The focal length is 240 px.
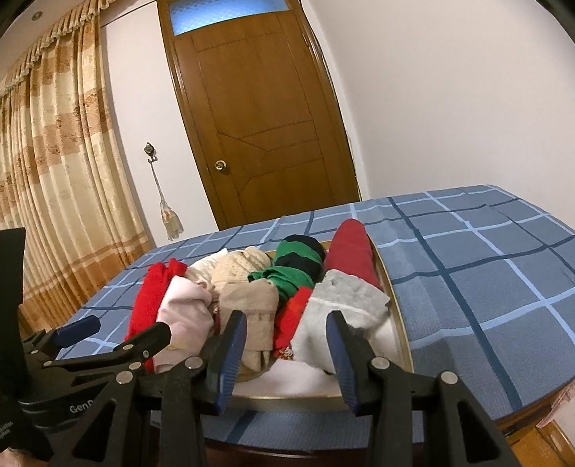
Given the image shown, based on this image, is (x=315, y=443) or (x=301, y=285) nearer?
(x=315, y=443)

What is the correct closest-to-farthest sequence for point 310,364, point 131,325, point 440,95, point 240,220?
point 310,364, point 131,325, point 440,95, point 240,220

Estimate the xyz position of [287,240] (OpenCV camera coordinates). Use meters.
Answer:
(0.000, 0.010, 0.340)

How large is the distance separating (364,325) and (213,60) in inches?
58.38

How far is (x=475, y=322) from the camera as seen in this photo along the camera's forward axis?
0.543ft

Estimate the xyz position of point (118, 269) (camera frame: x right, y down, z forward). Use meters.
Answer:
(-1.092, 0.206, 1.263)

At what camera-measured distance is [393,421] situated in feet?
0.155

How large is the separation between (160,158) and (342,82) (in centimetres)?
113.4

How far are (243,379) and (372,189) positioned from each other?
138.0cm

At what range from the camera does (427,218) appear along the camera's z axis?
0.410m

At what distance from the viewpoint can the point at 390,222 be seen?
44.0cm

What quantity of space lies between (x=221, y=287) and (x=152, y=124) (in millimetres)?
1353

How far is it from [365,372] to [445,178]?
0.805 m

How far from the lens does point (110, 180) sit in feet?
3.608

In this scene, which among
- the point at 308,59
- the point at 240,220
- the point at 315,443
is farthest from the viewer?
the point at 240,220

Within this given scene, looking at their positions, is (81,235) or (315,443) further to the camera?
(81,235)

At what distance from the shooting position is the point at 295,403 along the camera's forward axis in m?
0.138

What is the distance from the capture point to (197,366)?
0.239 feet

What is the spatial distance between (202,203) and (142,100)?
2.582 ft

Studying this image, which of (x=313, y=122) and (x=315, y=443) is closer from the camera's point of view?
(x=315, y=443)

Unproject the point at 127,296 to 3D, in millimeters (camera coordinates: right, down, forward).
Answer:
(-362, 135, 441)

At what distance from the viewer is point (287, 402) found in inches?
5.45

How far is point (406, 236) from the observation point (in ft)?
1.211
